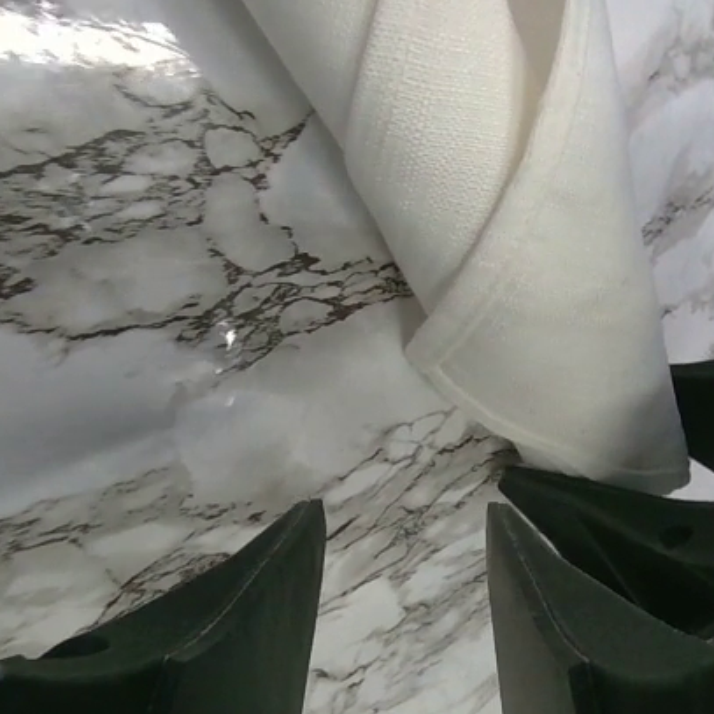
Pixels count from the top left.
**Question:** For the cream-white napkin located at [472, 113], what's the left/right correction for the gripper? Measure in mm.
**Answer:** 14 right

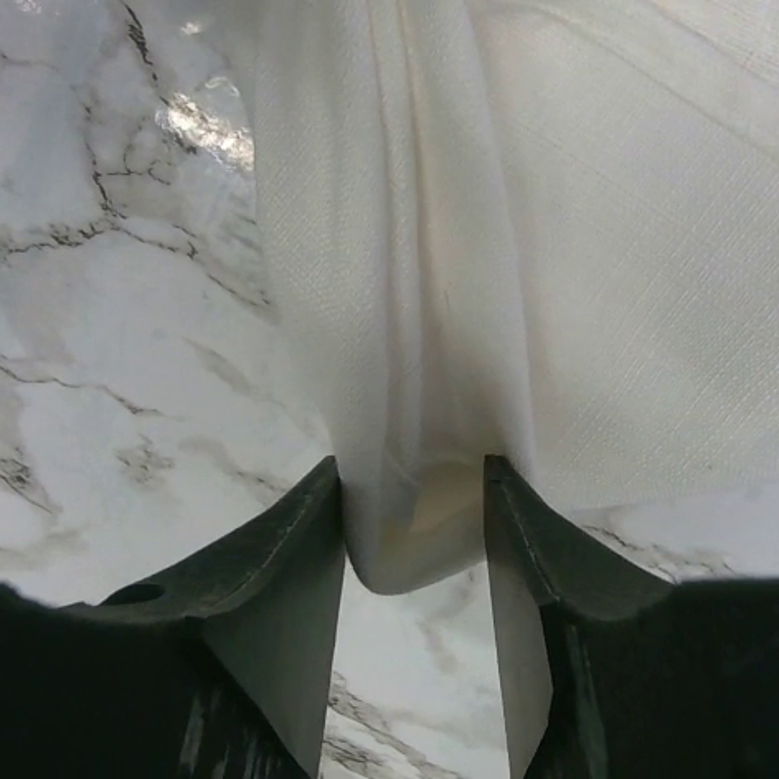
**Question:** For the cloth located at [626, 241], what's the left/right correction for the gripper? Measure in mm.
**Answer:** 46 right

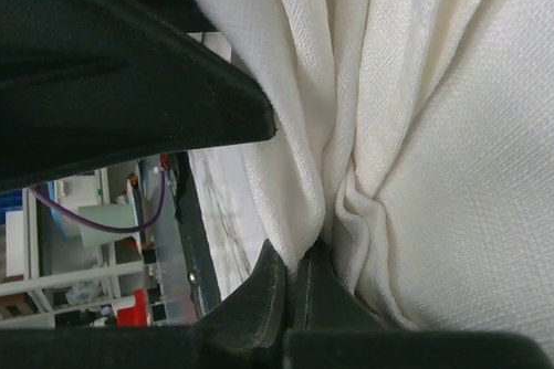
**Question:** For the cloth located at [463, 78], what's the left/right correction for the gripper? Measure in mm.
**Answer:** 36 right

